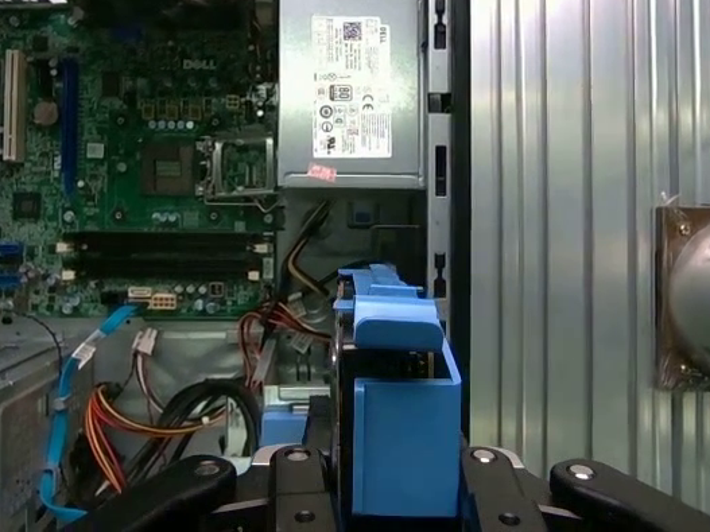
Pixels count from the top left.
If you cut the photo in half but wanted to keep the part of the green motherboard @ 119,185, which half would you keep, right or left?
left

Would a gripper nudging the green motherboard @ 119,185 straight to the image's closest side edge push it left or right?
left

